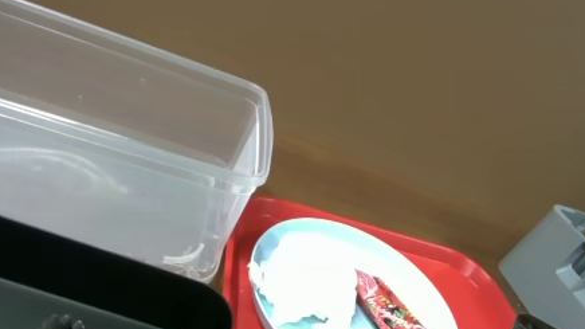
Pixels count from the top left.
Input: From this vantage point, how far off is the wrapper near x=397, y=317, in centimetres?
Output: around 35.8 centimetres
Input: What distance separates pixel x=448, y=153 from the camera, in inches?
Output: around 24.9 inches
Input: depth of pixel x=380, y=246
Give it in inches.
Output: around 16.6 inches
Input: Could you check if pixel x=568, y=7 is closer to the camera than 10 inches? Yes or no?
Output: no
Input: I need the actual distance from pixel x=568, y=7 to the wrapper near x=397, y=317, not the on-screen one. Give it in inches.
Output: around 17.9 inches
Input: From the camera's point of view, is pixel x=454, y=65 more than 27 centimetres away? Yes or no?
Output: yes
